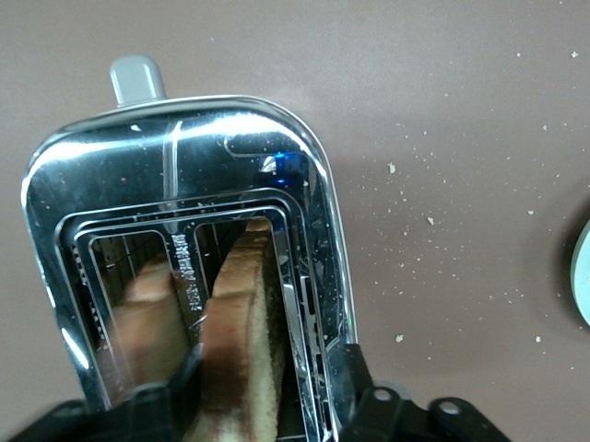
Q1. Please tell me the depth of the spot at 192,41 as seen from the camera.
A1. About 30.8 cm

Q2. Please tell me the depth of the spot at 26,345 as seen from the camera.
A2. About 39.4 cm

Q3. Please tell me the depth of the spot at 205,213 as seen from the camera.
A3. About 16.2 cm

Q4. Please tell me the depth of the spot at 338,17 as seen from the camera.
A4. About 30.2 cm

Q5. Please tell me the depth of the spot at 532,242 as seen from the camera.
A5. About 35.5 cm

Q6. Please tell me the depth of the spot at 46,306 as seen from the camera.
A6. About 38.1 cm

